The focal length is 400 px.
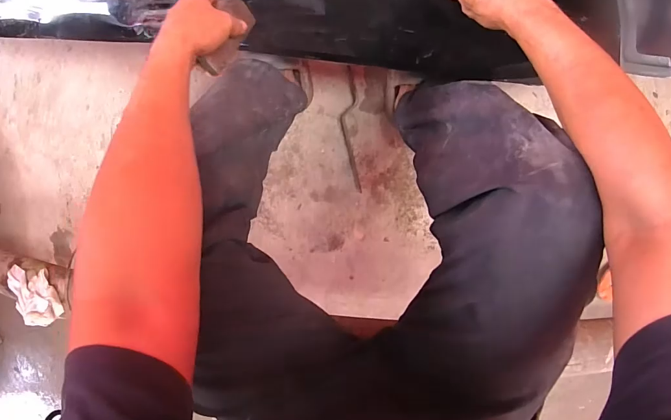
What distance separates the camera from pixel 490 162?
1.051ft

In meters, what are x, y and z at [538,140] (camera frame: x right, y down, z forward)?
(0.162, -0.051, 0.283)

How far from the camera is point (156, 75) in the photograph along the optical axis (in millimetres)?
292

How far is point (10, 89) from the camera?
772mm

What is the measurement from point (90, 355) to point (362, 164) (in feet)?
2.073

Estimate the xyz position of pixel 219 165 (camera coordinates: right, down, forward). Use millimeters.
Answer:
(-127, -49, 421)

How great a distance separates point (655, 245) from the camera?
192mm

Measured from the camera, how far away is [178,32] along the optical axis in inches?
12.42

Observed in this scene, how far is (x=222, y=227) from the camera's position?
399mm

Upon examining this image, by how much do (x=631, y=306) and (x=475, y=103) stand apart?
263 mm

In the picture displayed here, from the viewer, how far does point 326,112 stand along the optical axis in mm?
740

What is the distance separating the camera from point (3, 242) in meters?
0.889

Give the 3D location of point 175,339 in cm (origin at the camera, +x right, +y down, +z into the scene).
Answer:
(-10.1, 8.6, 23.2)

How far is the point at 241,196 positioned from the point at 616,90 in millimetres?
396

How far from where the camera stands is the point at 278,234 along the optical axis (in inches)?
32.13

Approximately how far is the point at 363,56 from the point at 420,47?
0.080 meters

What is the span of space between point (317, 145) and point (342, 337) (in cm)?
41.3
